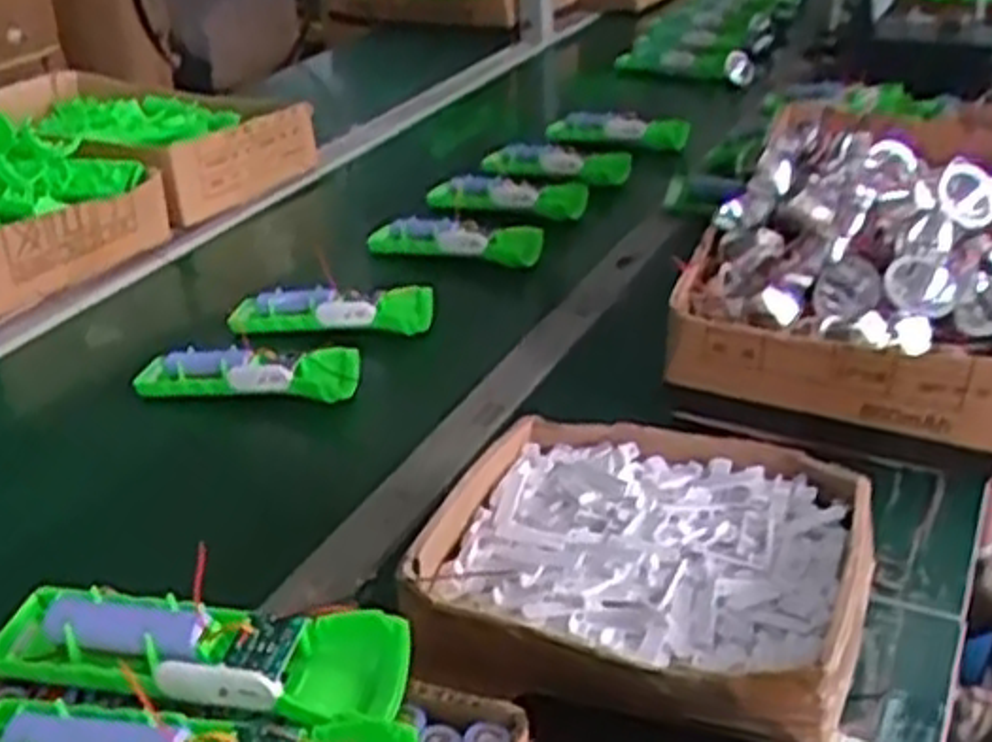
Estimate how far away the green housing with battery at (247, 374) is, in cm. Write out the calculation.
Endpoints: (135, 375), (360, 374)
Real size ≈ 16.6 cm
Size in pixels = √((360 − 135)² + (375 − 374)²) = 225 px
Focal length ≈ 1140 px
Distance = focal length × real size ÷ size in pixels = 1140 × 16.6 ÷ 225 = 84.1 cm
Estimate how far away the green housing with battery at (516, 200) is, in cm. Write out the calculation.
Endpoints: (428, 192), (587, 206)
Real size ≈ 16.6 cm
Size in pixels = √((587 − 428)² + (206 − 192)²) = 160 px
Distance = focal length × real size ÷ size in pixels = 1140 × 16.6 ÷ 160 = 118.3 cm
